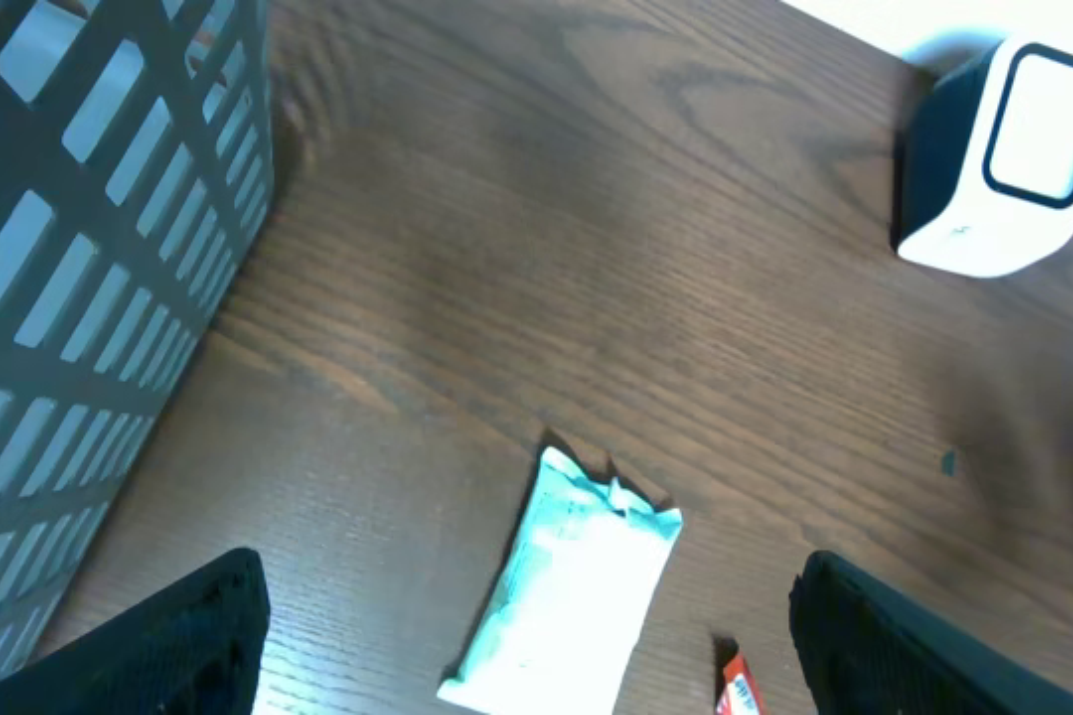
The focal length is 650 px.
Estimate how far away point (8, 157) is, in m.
0.105
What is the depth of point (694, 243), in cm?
39.4
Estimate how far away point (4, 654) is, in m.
0.216
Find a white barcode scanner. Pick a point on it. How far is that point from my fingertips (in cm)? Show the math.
Where the fingertips would meet: at (519, 587), depth ≈ 9.5 cm
White barcode scanner: at (1004, 130), depth ≈ 36.9 cm
Forward = object depth − fingertip depth = 36.9 − 9.5 = 27.4 cm
Right of the fingertips ≈ 27.7 cm
Down from the fingertips ≈ -16.6 cm
Straight-line distance = √(forward² + right² + down²) = √(27.4² + 27.7² + (-16.6)²) = 42.4 cm
